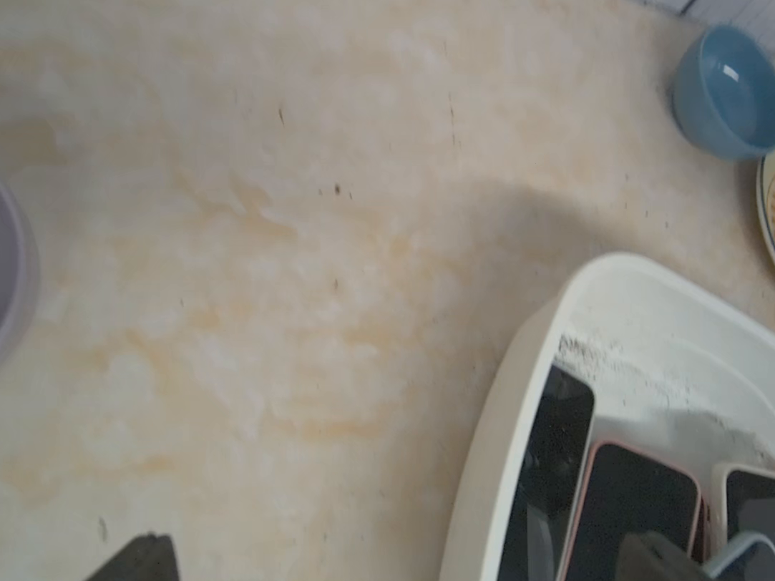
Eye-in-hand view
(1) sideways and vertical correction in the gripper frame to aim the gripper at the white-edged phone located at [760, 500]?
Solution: 10.5 inches to the right, 7.7 inches down
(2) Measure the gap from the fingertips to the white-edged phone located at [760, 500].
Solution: 14.7 inches
